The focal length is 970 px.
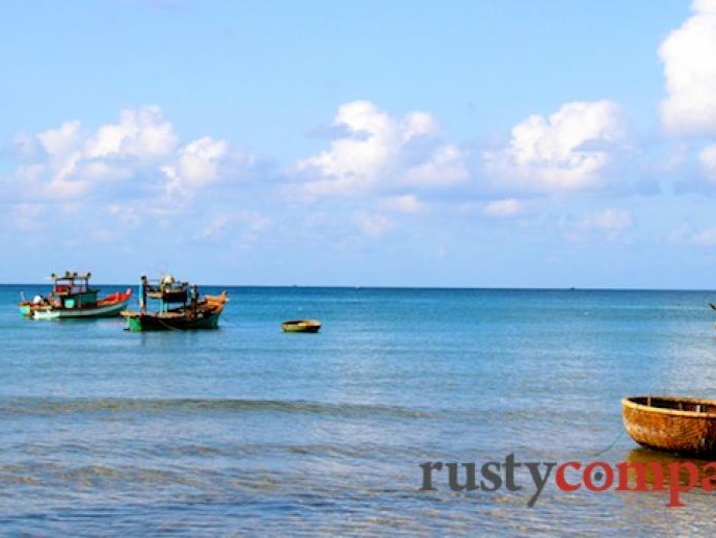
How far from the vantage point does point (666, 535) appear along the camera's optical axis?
15.7 meters

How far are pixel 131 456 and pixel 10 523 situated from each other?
229 inches

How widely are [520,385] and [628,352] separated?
70.7 ft

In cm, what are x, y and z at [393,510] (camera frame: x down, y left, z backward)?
(424, -62, -1710)

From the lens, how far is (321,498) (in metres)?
17.9

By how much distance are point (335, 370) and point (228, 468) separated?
23146 millimetres

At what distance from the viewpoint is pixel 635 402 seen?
23.6m

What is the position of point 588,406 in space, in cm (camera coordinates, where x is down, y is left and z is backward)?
(438, -736, -3080)

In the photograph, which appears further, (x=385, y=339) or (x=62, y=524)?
(x=385, y=339)

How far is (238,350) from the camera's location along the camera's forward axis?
5555cm

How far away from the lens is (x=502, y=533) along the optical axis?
15.8 meters

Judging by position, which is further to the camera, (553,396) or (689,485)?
(553,396)

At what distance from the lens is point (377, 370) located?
4378 cm

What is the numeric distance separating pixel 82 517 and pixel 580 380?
26599mm

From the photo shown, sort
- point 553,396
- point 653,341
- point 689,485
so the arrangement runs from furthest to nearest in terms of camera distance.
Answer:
point 653,341, point 553,396, point 689,485

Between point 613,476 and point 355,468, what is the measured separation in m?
5.40

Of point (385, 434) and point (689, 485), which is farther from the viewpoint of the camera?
point (385, 434)

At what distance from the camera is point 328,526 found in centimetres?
1617

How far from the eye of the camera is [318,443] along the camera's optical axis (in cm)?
2386

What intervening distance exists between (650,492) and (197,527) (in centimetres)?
860

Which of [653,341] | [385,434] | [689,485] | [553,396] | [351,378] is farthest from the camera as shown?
[653,341]

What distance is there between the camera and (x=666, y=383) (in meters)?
39.5

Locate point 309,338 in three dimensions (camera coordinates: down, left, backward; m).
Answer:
(4.75, 3.32, -66.40)
